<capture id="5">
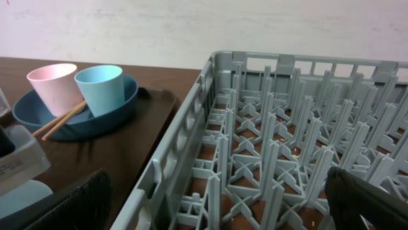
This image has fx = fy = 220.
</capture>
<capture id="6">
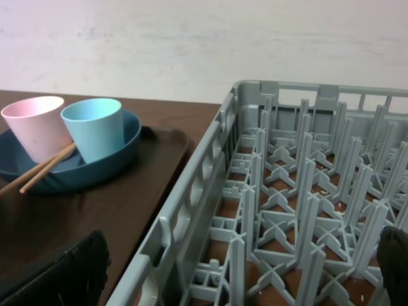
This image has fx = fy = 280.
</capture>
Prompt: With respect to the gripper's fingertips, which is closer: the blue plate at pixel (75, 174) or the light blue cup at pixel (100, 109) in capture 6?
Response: the blue plate

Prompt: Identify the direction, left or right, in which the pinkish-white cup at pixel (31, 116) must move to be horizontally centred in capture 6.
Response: right

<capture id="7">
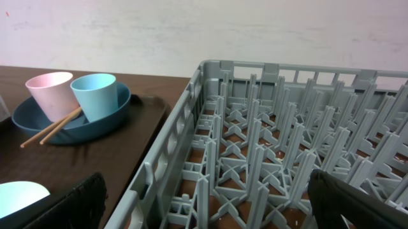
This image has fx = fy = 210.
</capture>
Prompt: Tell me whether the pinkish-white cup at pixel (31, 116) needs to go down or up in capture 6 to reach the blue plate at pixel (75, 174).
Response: down

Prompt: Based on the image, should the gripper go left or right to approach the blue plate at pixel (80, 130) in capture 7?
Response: left

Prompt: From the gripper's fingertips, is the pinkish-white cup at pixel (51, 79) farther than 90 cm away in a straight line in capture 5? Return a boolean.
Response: false

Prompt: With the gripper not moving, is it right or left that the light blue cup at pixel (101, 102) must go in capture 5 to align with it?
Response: right

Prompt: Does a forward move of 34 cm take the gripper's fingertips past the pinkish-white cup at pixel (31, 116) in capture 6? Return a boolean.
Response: true

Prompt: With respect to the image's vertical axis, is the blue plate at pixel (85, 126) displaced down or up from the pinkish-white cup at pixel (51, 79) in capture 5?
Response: down

